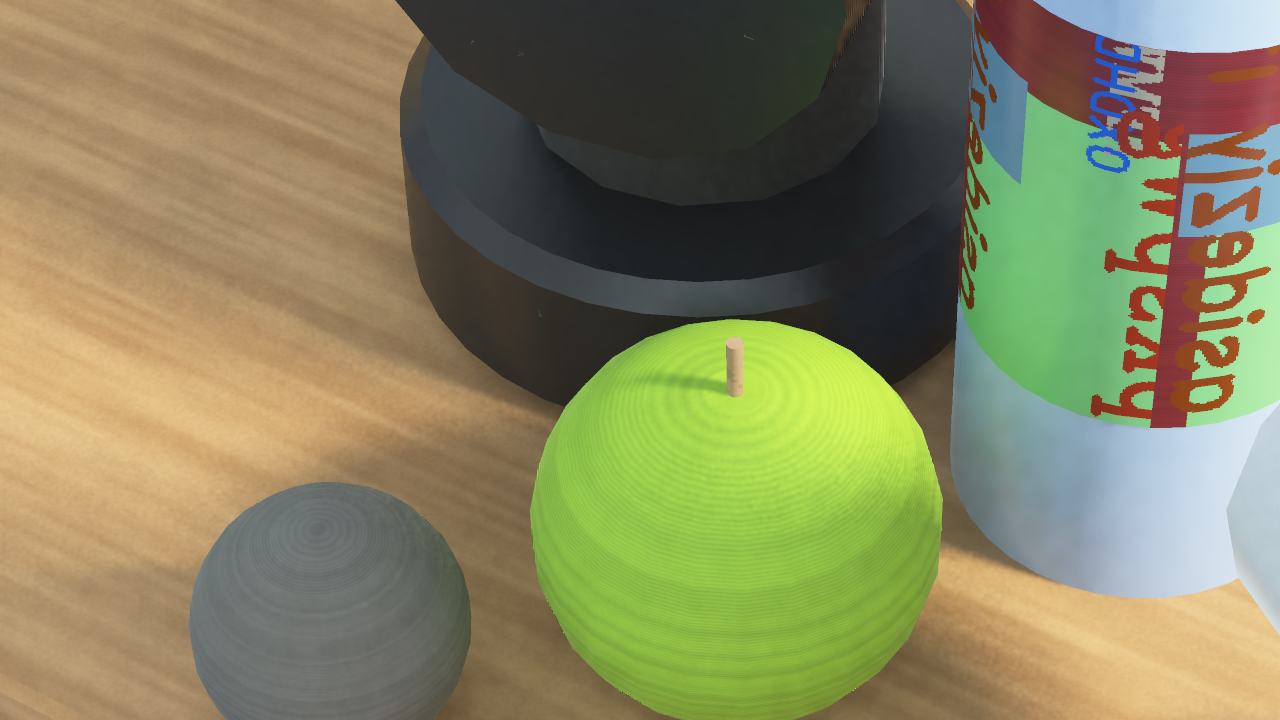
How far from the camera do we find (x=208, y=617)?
1.724ft

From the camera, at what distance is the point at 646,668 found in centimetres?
52.1

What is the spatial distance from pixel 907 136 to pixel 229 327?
122mm

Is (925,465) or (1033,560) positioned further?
(1033,560)

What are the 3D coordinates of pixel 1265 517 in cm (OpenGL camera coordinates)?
(7.9, -2.0, -44.9)

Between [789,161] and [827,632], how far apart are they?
95 millimetres

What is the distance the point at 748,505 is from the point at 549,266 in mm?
79

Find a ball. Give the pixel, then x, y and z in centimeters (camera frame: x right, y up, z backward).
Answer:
(330, 610), at (-4.5, -3.7, -51.7)

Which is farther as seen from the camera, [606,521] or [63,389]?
[63,389]

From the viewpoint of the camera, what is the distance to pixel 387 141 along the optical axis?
0.645 metres

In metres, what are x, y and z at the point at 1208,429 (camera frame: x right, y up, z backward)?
(0.086, -0.011, -0.538)

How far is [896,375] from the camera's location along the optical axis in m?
0.593

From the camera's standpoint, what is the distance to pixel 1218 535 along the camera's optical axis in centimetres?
55.7

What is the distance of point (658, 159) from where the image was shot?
0.575 meters

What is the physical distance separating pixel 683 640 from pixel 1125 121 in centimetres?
9.8

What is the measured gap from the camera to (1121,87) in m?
0.490

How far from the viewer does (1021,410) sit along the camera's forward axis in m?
0.547

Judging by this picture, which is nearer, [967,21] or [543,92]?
[543,92]
